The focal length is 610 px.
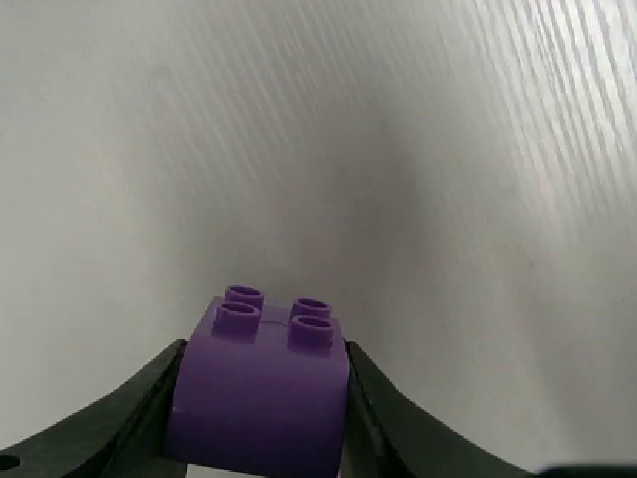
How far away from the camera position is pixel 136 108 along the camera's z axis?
0.212 m

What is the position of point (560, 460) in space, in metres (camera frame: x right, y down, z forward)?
(0.085, 0.078, 0.210)

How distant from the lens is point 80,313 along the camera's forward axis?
0.239 meters

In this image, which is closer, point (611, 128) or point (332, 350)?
point (332, 350)

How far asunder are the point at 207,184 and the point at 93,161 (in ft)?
0.148

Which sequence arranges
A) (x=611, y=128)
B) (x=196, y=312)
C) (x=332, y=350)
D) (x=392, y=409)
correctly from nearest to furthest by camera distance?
(x=392, y=409)
(x=332, y=350)
(x=611, y=128)
(x=196, y=312)

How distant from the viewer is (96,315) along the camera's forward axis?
237 millimetres

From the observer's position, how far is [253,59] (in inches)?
7.86

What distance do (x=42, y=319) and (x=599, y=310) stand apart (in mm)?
211

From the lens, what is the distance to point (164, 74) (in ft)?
0.679

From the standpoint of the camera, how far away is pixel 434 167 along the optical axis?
0.642ft

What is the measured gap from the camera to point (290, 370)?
0.117 m

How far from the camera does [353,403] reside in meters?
0.106

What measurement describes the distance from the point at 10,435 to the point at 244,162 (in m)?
0.174

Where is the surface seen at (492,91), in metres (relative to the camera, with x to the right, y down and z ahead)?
(0.052, -0.044, 0.187)

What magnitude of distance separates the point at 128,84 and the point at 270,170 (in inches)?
2.29

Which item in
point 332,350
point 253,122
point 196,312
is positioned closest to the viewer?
point 332,350

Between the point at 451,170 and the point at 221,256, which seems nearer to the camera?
the point at 451,170

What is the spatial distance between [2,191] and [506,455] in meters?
0.216

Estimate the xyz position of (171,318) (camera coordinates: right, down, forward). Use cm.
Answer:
(-5.7, 3.1, 23.0)

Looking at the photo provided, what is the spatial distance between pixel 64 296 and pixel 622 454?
0.709 ft

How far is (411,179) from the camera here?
0.650 feet

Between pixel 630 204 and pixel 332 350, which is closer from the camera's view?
pixel 332 350
